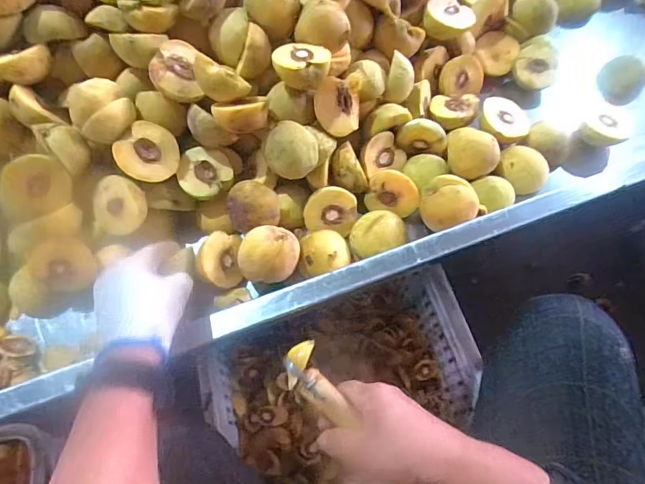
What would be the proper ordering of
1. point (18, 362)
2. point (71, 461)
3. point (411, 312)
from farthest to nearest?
point (411, 312)
point (18, 362)
point (71, 461)

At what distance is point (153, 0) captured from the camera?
43.3 centimetres

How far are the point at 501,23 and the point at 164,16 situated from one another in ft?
1.443

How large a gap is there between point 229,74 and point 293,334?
43.9cm

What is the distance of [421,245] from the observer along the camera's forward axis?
422 millimetres

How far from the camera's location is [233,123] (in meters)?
0.425

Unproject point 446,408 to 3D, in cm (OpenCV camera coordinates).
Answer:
(19.2, 25.8, 65.4)

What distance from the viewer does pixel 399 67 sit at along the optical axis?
48.1cm

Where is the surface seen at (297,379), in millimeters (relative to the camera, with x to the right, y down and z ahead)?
(-21, 114, 350)

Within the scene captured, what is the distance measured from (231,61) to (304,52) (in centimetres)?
9.1

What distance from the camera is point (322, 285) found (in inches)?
16.01

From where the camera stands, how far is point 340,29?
45.2cm

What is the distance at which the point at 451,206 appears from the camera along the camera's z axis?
17.15 inches

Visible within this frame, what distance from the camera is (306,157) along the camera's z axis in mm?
434

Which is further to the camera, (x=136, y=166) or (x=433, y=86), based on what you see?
(x=433, y=86)

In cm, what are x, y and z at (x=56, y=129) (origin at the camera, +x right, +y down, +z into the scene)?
(-26.3, -11.1, 41.5)

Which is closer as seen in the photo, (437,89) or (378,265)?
(378,265)

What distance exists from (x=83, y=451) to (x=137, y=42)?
0.378 metres

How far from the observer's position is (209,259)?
42.2 cm

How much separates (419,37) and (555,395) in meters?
0.425

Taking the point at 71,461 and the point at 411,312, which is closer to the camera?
the point at 71,461

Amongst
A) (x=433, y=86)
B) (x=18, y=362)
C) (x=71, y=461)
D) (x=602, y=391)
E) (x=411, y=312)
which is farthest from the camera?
(x=411, y=312)

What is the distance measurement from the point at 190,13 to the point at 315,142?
193 mm
